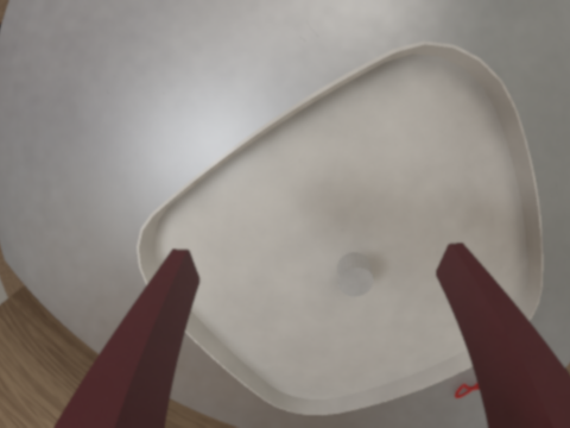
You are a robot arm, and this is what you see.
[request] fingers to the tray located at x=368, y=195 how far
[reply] 8.3 cm
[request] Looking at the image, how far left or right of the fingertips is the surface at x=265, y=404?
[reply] 4.7 cm left
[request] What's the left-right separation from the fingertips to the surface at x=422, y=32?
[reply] 7.1 cm right
